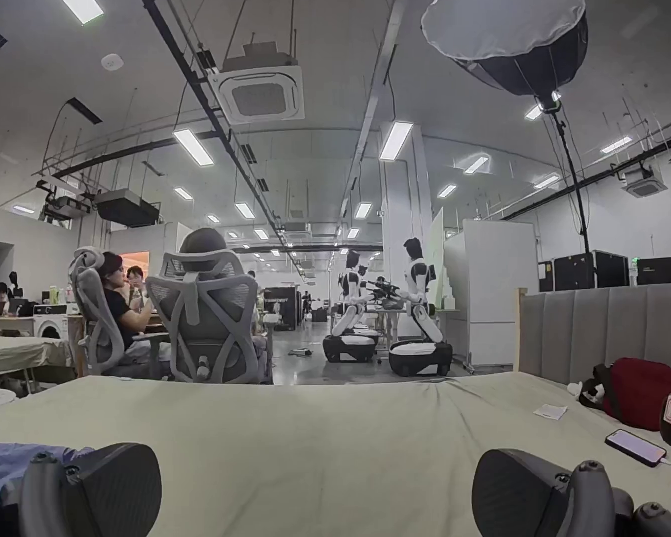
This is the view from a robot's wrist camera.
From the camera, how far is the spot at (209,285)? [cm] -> 104.4
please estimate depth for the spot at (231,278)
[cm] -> 107.6
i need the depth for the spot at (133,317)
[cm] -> 129.5
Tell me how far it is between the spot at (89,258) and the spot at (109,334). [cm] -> 44.2
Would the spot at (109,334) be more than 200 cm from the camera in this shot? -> No
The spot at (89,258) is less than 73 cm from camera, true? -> No
